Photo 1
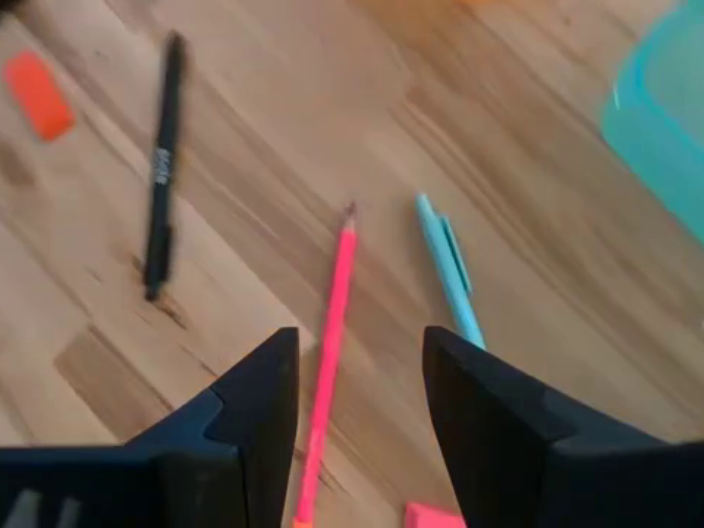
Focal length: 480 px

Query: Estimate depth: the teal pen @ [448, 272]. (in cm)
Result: 23.1
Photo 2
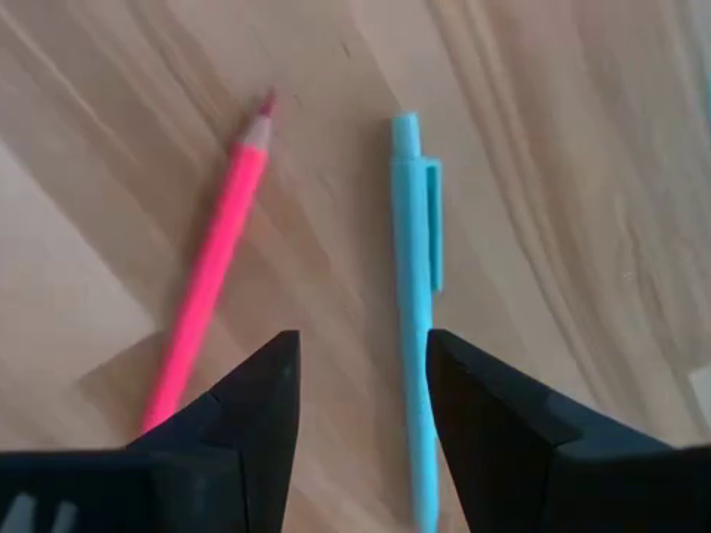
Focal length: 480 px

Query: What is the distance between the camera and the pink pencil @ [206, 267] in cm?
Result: 12.8
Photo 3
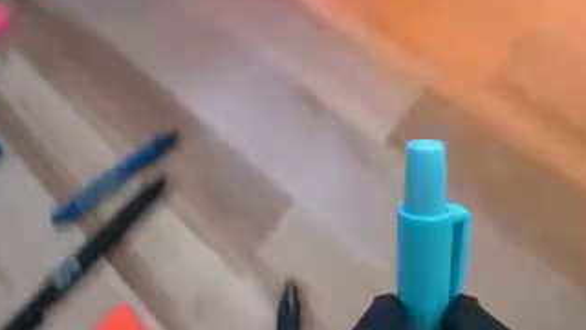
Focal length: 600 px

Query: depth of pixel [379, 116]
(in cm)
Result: 26.2
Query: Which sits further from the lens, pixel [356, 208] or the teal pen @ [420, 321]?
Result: pixel [356, 208]
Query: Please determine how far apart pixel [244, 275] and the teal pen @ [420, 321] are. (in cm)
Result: 18.5
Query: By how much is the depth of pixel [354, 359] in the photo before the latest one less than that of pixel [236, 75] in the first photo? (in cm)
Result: 10.1
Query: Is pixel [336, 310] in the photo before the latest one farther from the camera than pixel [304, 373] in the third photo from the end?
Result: No.
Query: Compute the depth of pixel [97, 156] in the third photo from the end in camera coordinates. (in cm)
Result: 26.4
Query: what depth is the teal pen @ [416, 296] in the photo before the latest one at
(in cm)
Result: 13.9
